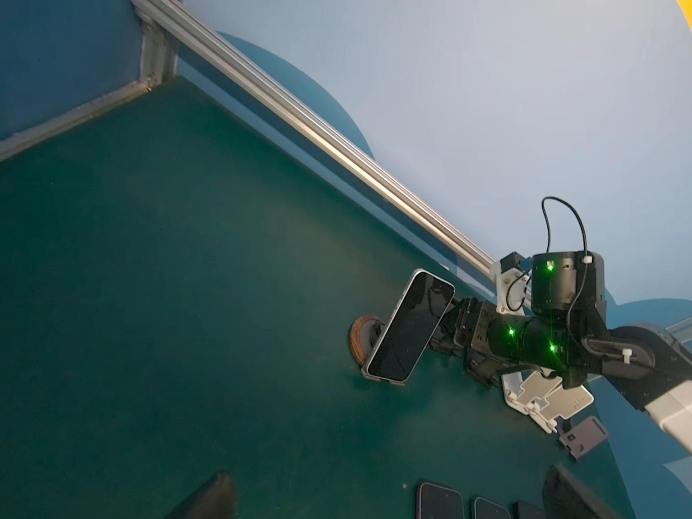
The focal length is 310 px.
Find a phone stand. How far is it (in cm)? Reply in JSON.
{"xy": [360, 339], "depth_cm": 41.3}
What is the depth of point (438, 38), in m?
0.431
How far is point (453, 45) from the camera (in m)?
0.434
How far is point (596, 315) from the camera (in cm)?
29.2
